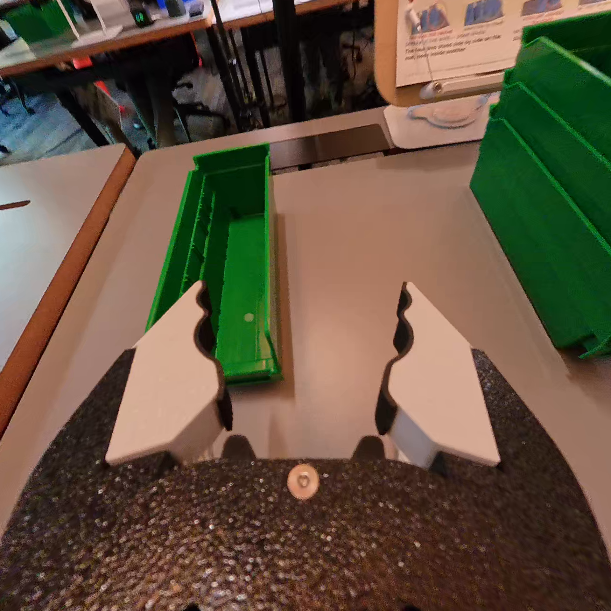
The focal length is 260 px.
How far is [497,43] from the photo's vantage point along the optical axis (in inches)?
12.72

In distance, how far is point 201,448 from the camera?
67 millimetres

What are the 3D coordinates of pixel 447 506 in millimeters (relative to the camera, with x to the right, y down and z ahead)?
(26, 37, 47)

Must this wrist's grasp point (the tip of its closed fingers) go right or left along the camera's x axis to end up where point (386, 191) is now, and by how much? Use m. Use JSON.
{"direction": "right", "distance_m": 0.129}

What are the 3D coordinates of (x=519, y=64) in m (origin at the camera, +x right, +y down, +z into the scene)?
(0.219, -0.246, 0.262)

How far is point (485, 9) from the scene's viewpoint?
0.31 m

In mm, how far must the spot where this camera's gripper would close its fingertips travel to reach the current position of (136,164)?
630

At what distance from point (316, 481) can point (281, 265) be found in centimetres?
32.5

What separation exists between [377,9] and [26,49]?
211.9 centimetres

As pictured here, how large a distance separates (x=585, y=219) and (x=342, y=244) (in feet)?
0.77

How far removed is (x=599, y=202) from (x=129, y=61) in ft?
6.36

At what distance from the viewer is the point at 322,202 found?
16.43 inches

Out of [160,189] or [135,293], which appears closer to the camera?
[135,293]

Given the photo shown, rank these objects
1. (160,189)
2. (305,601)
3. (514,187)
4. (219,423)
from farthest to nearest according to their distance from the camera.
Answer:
(160,189) > (514,187) > (219,423) > (305,601)

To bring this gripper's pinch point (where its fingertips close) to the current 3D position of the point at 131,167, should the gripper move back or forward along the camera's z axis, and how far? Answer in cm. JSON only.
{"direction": "forward", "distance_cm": 41.4}

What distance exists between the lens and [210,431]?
0.07 metres

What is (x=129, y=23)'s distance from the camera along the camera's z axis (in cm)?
127.3

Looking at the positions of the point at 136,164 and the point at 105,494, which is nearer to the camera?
the point at 105,494

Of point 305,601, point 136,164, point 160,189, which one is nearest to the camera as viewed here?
point 305,601

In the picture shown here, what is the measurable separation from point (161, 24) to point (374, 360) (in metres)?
1.79

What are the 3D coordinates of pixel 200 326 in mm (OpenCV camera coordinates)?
(-40, 8, 97)

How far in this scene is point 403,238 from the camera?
1.166ft

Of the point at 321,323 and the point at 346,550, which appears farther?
the point at 321,323

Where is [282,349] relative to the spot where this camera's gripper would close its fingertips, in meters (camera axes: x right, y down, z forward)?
(-0.026, 0.065, 0.140)

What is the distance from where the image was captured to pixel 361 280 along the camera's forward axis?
33.0 cm

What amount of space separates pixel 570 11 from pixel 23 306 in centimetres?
79.6

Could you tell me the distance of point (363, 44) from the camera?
2.53m
